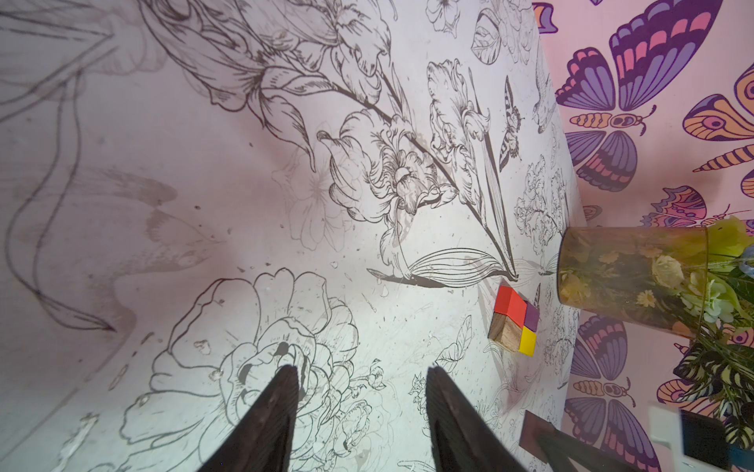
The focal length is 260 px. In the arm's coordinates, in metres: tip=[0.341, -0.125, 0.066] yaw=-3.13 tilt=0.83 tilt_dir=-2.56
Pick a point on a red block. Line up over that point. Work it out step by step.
Red block: pixel (509, 302)
Going straight down, the gripper lands at: (290, 331)
Error right in the picture ≈ 0.260 m
Error up in the picture ≈ -0.037 m (measured in the arm's xy plane; from this camera angle, the point appears above the landing spot)
Picture right, in the arm's axes = (cos(yaw), sin(yaw)) = (cos(-3.13), sin(-3.13)) = (-1.000, -0.012)
Picture up, in the arm's axes = (-sin(yaw), cos(yaw)) = (0.012, -1.000)
Move = error right × picture right + error up × picture up = 0.260 × (-1.000, -0.012) + (-0.037) × (0.012, -1.000) = (-0.260, 0.034) m
New position = tip + move = (0.341, -0.125) + (-0.260, 0.034) = (0.081, -0.091) m
Distance to move = √((-0.260)² + 0.034²) = 0.262 m
Lined up before moving (within 0.02 m)? 0.262 ≥ 0.02, so no
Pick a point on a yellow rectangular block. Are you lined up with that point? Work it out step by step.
Yellow rectangular block: pixel (527, 335)
Going straight down, the gripper lands at: (290, 331)
Error right in the picture ≈ 0.327 m
Error up in the picture ≈ -0.093 m
Picture right, in the arm's axes = (cos(yaw), sin(yaw)) = (cos(-3.13), sin(-3.13)) = (-1.000, -0.012)
Picture up, in the arm's axes = (-sin(yaw), cos(yaw)) = (0.012, -1.000)
Move = error right × picture right + error up × picture up = 0.327 × (-1.000, -0.012) + (-0.093) × (0.012, -1.000) = (-0.328, 0.089) m
New position = tip + move = (0.341, -0.125) + (-0.328, 0.089) = (0.013, -0.036) m
Distance to move = √((-0.328)² + 0.089²) = 0.340 m
Lined up (within 0.02 m)? 0.340 ≥ 0.02, so no
